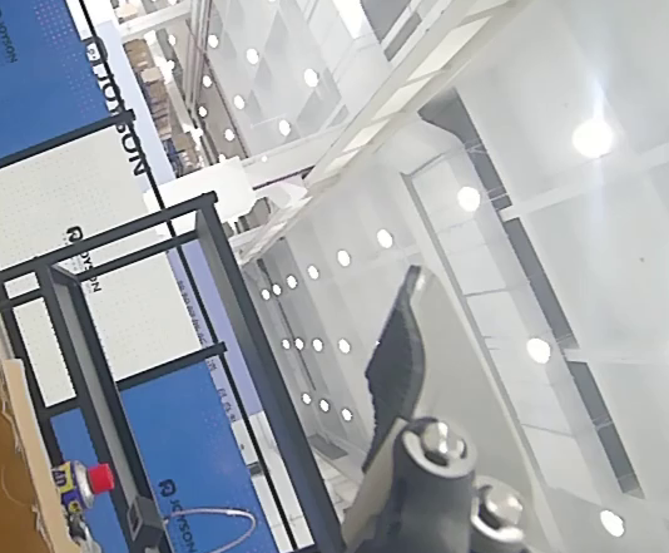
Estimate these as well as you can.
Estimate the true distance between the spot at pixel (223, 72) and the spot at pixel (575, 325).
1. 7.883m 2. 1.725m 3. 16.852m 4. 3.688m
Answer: 4
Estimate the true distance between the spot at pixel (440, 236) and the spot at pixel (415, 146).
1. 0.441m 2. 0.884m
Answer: 2
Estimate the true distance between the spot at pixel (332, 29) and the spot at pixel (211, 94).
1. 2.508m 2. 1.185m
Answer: 2
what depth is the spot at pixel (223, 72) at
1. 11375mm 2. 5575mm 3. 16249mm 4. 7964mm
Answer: 2
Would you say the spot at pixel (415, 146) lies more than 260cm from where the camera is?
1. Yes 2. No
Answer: 1
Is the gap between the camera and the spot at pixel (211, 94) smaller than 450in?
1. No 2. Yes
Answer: 2
